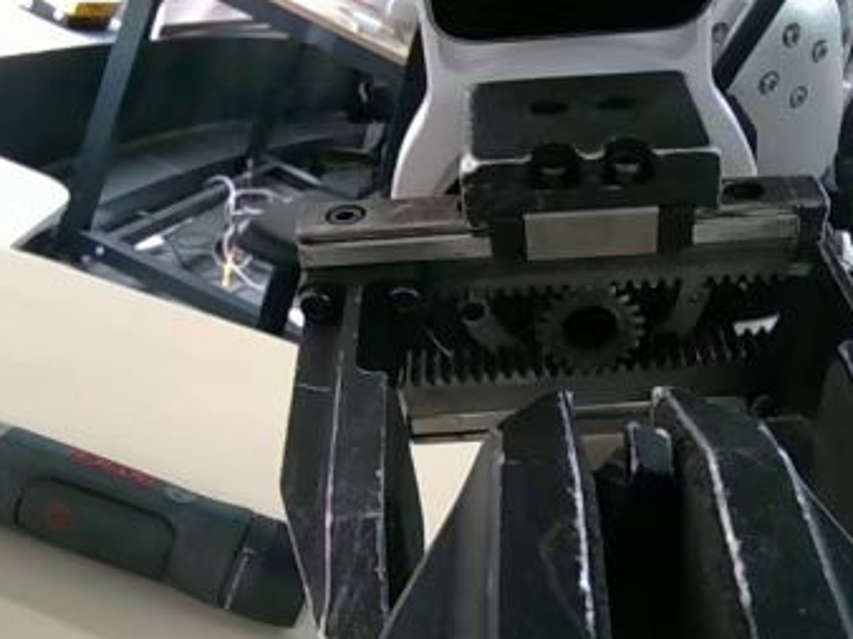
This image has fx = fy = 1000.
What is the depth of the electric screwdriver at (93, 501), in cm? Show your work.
Actual span ≈ 3.6 cm
Edge pixels: (75, 551), (109, 461)
Span in the image = √((109 − 75)² + (551 − 461)²) = 96 px
Depth = focal length × actual span / span in the image = 1000 × 3.6 / 96 = 37.5 cm
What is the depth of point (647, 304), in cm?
14.2
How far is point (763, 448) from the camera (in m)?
0.077
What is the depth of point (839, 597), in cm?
6.4
